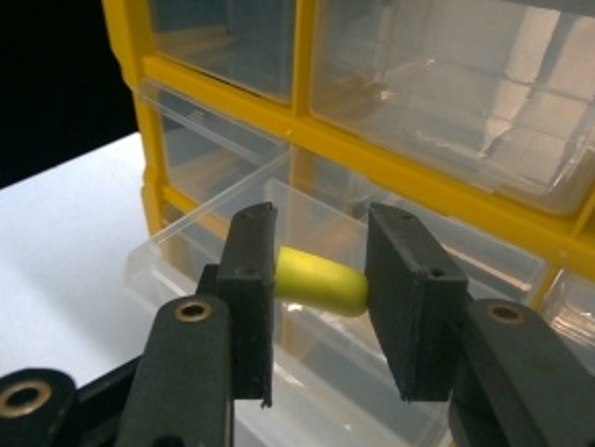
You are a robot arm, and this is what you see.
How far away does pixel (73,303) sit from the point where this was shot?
around 15.3 in
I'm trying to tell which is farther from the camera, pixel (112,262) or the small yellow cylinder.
pixel (112,262)
